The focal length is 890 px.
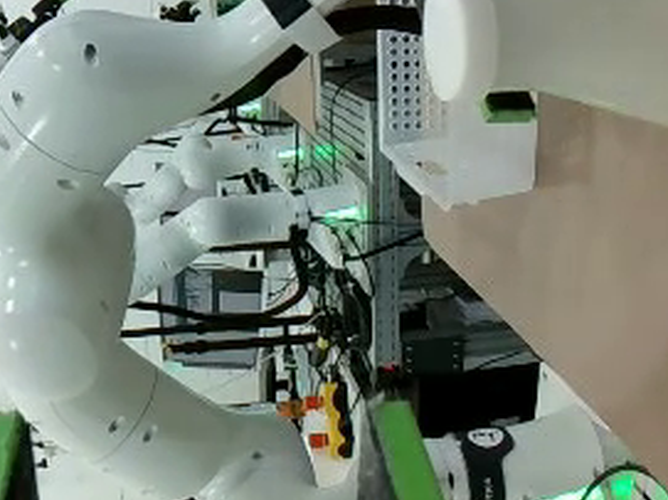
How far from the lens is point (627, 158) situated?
54.8 cm

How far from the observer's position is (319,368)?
2310 mm

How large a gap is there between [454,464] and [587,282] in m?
0.30

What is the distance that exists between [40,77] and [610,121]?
1.251ft

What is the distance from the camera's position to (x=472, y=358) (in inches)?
82.18

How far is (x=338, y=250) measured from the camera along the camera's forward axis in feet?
6.37

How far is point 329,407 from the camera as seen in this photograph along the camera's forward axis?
203.4 cm

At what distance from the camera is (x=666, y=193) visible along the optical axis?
1.657 ft

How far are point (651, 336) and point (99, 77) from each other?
396 mm

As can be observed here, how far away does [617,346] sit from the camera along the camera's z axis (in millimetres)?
578

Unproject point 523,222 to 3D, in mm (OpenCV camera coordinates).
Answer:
(156, -21, 725)

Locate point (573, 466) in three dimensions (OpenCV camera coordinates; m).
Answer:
(0.245, 0.215, 0.866)

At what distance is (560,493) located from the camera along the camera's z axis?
855mm

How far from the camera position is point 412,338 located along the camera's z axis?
6.581ft

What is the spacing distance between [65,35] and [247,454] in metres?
0.40

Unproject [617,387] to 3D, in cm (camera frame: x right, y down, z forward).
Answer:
(19.3, 9.2, 58.4)
